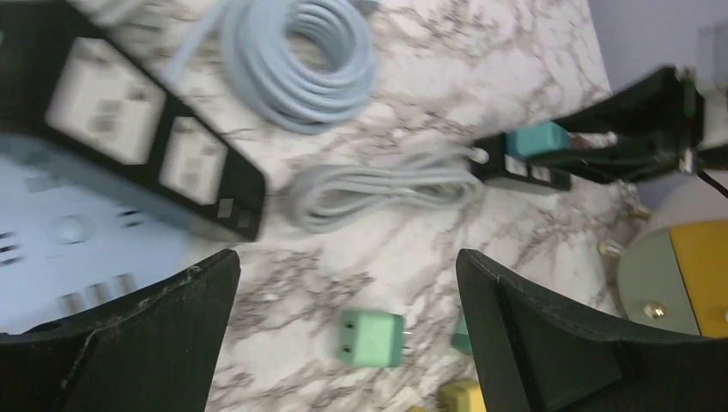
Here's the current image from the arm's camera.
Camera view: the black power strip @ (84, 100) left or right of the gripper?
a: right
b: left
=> b
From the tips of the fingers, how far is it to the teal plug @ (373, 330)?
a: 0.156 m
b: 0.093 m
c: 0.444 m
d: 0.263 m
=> a
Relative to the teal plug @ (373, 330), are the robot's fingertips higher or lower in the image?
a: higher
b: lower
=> a
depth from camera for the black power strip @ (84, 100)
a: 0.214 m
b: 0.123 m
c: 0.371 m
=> b
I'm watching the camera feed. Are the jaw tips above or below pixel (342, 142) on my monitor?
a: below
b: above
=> a
